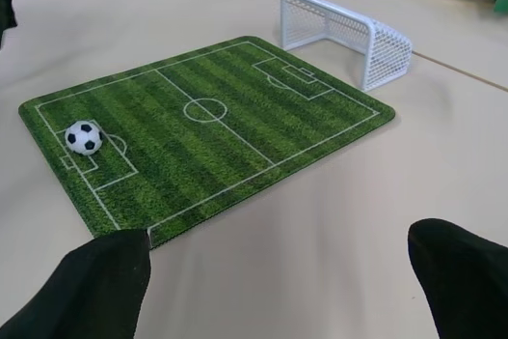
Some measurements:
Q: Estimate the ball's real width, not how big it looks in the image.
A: About 0.9 inches
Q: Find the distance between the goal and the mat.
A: About 8.1 inches
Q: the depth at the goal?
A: About 15.2 inches
